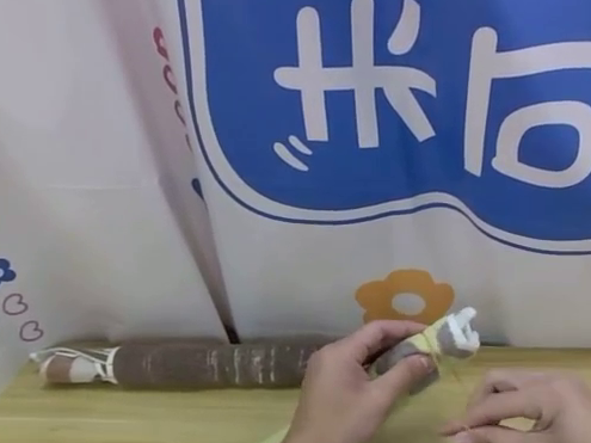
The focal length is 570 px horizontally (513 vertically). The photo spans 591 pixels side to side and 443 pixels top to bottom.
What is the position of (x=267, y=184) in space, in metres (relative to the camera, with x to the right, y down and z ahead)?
(-0.023, -0.034, 0.513)

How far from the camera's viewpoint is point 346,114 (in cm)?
46.5

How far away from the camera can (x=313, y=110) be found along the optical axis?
464mm

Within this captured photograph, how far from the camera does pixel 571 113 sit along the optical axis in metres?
0.40

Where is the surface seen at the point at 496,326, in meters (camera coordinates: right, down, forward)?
(0.213, 0.122, 0.581)

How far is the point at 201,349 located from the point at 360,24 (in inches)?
14.49

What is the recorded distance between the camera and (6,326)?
66.5cm

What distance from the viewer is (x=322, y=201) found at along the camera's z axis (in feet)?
1.70

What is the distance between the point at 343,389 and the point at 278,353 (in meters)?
0.21

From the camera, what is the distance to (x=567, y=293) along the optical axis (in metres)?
0.51

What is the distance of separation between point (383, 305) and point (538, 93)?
0.28m

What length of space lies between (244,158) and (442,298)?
250mm

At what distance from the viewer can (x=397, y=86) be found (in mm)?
462

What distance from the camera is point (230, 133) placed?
0.49 meters

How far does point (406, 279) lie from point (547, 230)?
0.507ft

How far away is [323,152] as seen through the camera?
1.583ft

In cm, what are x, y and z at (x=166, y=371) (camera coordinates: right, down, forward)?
(-13.1, 17.0, 59.7)
